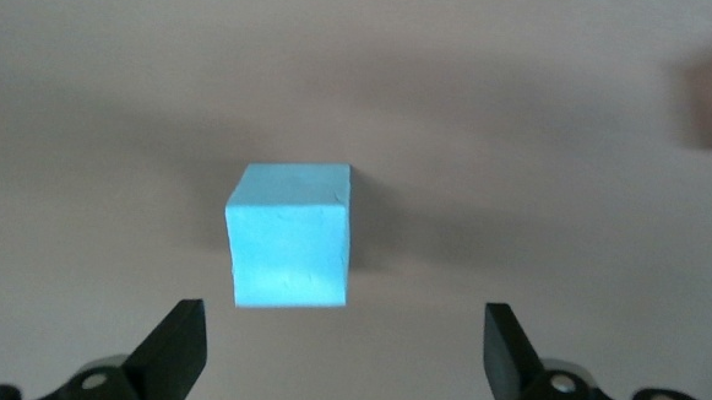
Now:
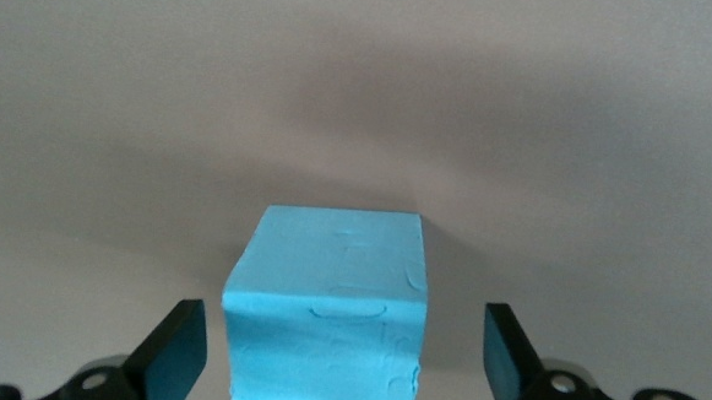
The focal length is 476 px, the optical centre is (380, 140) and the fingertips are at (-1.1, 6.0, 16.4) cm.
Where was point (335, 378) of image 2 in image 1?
[296, 257]
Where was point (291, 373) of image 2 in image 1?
[270, 253]
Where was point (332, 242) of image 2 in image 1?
[290, 180]
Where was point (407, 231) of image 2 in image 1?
[339, 173]
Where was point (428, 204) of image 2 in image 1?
[354, 157]
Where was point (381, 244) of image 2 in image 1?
[321, 181]
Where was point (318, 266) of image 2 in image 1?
[282, 193]
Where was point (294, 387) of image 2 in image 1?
[272, 262]
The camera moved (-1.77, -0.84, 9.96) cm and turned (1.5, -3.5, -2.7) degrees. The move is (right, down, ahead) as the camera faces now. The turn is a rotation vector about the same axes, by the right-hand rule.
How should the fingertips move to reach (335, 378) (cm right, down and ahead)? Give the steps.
Same point in image 1: (296, 257)
Lens distortion: small
Corrected for the turn = (296, 257) rotated by (-1.5, 3.5, 2.7) degrees = (320, 266)
Disparity in y = 266 - 378 = -112 px
Pixels from centre = 266 - 140 = 126 px
Depth = (focal length × move down - pixels from centre × move ahead) / disparity = (476 × (-0.84) - 126 × 9.96) / (-112) = (-399.84 - 1254.96) / (-112) = -1654.8 / (-112) = 14.8 cm
Right of the camera = (x - centre x) × depth / focal length = (335 - 380) × 14.8 / 476 = -1.4 cm
Down from the camera = (y - centre y) × depth / focal length = (378 - 140) × 14.8 / 476 = 7.4 cm
Offset = (right, down, depth) - fingertips = (-1.4, 7.4, 14.8) - (-1.1, 6.0, 16.4) = (-0.3, 1.4, -1.6) cm
Would closing now pinch that exact spot? maybe
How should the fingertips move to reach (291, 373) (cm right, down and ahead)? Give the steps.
Same point in image 1: (270, 253)
Lens distortion: small
Corrected for the turn = (270, 253) rotated by (-1.5, 3.5, 2.7) degrees = (294, 260)
Disparity in y = 260 - 373 = -113 px
Pixels from centre = 260 - 140 = 120 px
Depth = (focal length × move down - pixels from centre × move ahead) / disparity = (476 × (-0.84) - 120 × 9.96) / (-113) = (-399.84 - 1195.2) / (-113) = -1595.04 / (-113) = 14.1 cm
Right of the camera = (x - centre x) × depth / focal length = (291 - 380) × 14.1 / 476 = -2.6 cm
Down from the camera = (y - centre y) × depth / focal length = (373 - 140) × 14.1 / 476 = 6.9 cm
Offset = (right, down, depth) - fingertips = (-2.6, 6.9, 14.1) - (-1.1, 6.0, 16.4) = (-1.5, 0.9, -2.3) cm
Would closing now pinch that exact spot? yes
